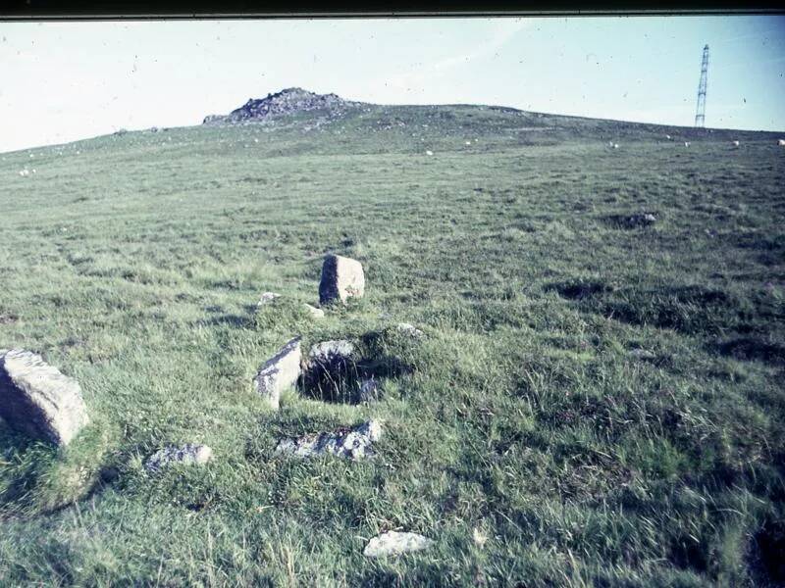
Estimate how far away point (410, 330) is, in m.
5.660
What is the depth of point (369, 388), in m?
4.707
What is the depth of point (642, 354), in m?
5.113
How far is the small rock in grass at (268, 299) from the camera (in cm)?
749.2
